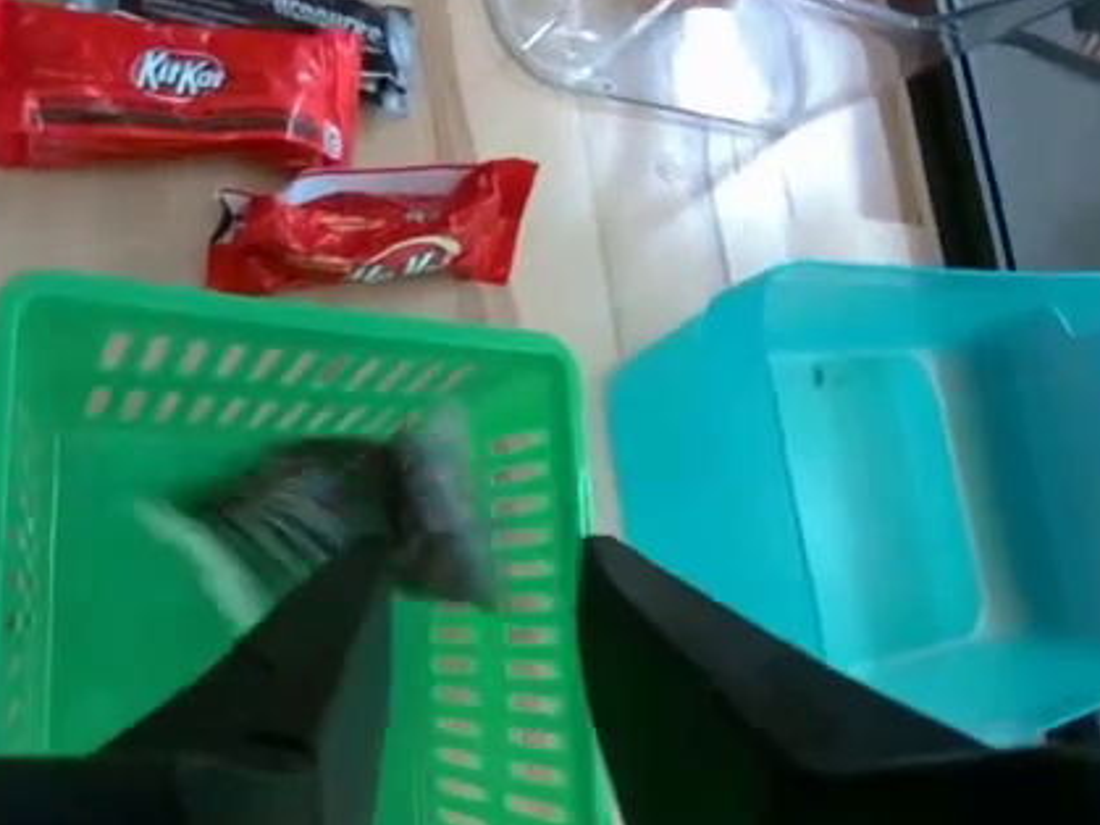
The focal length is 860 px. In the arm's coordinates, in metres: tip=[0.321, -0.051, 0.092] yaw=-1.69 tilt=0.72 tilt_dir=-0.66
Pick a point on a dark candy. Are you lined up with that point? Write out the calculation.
Dark candy: at (337, 508)
Spot straight below the gripper: (289, 612)
Offset right in the picture ≈ 0.005 m
Offset up in the picture ≈ 0.023 m
Picture right, in the arm's axes = (cos(yaw), sin(yaw)) = (cos(-1.69), sin(-1.69)) = (-0.119, -0.993)
Picture up, in the arm's axes = (-sin(yaw), cos(yaw)) = (0.993, -0.119)
Move = offset right × picture right + offset up × picture up = 0.005 × (-0.119, -0.993) + 0.023 × (0.993, -0.119) = (0.022, -0.008) m
Goal = tip + move = (0.321, -0.051) + (0.022, -0.008) = (0.343, -0.059) m
Distance to move = √(0.022² + (-0.008)²) = 0.023 m
Lined up (within 0.02 m)? 0.023 ≥ 0.02, so no
